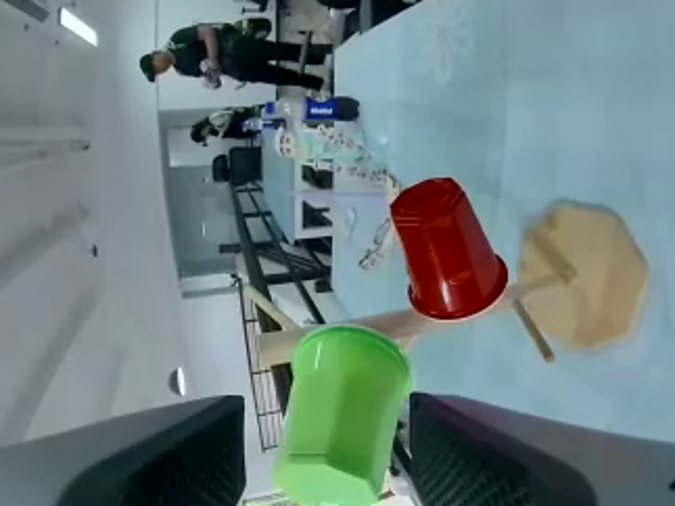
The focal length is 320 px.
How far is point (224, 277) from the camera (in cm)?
650.5
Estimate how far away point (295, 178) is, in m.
1.773
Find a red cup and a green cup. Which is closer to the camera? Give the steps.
Red cup: at (456, 277), depth ≈ 18.8 cm
Green cup: at (350, 377), depth ≈ 14.7 cm
Compare the depths: 14.7 < 18.8
Closer to the camera: green cup
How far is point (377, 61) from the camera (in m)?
0.679
